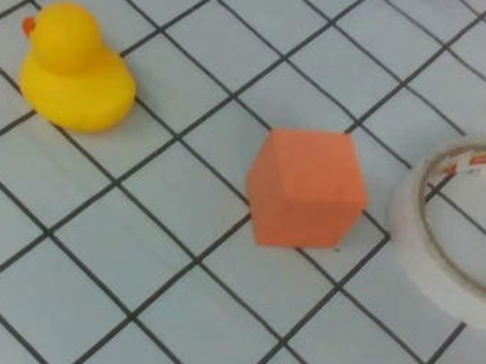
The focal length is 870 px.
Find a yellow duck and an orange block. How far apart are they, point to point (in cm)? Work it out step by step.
Yellow duck: pixel (77, 83), depth: about 36.9 cm
Orange block: pixel (305, 185), depth: about 35.3 cm
Gap across the image: about 10.3 cm
Depth gap = 36.9 - 35.3 = 1.6 cm
Total distance = sqrt(gap across the image^2 + depth gap^2) = sqrt(10.3^2 + 1.6^2) = 10.4 cm
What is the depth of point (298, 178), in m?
0.354
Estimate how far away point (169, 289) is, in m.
0.358
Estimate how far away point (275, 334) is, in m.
0.358
